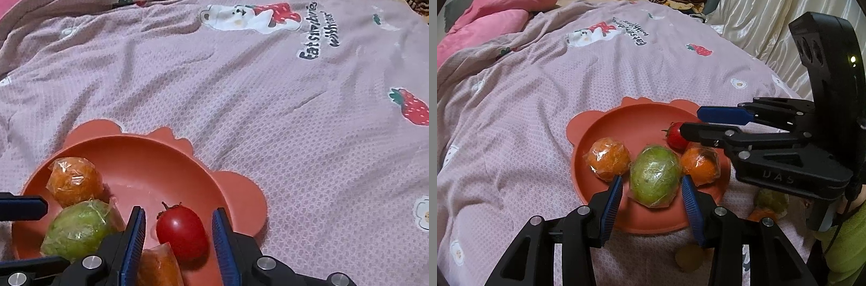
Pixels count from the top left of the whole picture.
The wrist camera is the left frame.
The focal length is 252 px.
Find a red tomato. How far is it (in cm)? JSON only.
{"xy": [183, 232], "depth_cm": 13.4}
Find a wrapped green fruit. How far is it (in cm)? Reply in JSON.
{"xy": [78, 230], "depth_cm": 12.8}
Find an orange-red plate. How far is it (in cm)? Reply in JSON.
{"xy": [140, 158], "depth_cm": 17.7}
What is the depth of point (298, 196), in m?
0.15
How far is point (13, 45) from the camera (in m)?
0.30
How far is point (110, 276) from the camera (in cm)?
7.4
